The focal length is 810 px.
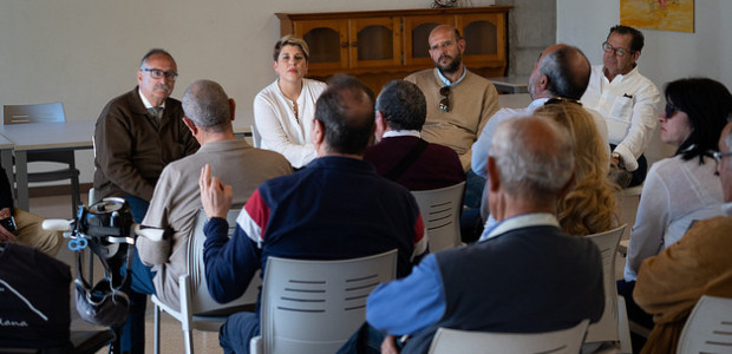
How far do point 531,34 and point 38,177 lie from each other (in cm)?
497

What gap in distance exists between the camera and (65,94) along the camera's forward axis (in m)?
7.16

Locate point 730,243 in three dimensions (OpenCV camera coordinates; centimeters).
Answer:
(89, 16, 199)

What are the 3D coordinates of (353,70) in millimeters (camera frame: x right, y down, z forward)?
(-120, -1036, 7852)

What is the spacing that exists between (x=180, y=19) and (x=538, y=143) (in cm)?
632

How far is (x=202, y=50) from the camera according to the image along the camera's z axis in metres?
7.57

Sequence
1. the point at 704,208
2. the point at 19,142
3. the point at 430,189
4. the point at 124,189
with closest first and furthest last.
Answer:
the point at 704,208 → the point at 430,189 → the point at 124,189 → the point at 19,142

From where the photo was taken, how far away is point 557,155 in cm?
166

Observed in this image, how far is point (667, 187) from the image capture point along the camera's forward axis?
2607mm

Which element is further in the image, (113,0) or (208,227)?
(113,0)

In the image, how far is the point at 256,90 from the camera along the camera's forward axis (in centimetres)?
779

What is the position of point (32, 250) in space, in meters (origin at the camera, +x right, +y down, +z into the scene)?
(-0.83, 0.18, 2.01)

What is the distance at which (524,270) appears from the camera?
1568 mm

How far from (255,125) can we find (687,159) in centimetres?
259

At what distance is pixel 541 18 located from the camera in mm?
8250

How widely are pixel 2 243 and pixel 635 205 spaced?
503 cm

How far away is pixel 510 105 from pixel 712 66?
5.72 feet

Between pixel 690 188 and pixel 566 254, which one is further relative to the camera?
pixel 690 188

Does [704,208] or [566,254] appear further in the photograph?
[704,208]

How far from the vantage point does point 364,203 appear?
2111 mm

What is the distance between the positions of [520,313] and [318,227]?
684mm

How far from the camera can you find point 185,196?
274cm

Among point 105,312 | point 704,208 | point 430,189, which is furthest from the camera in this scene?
point 430,189
